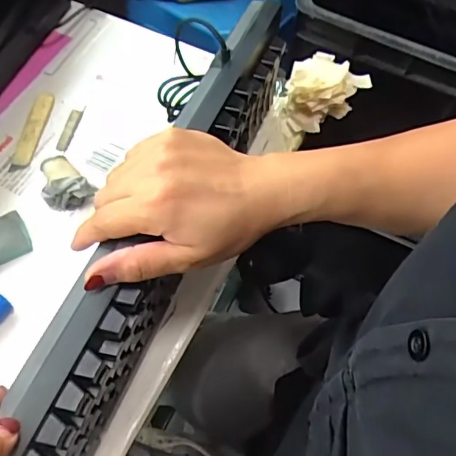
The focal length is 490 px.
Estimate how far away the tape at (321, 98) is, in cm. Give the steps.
Endpoints: (284, 137), (370, 76)
Real span ≈ 11.1 cm
Span in pixels = sqrt((370 - 284)^2 + (137 - 76)^2) = 105 px
Depth = focal length * real span / span in pixels = 490 * 11.1 / 105 = 51.8 cm
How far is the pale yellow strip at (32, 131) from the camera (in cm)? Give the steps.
Endpoints: (47, 92), (15, 170)
Real span ≈ 8.9 cm
Span in pixels = sqrt((47 - 15)^2 + (170 - 92)^2) = 84 px
Depth = focal length * real span / span in pixels = 490 * 8.9 / 84 = 51.9 cm
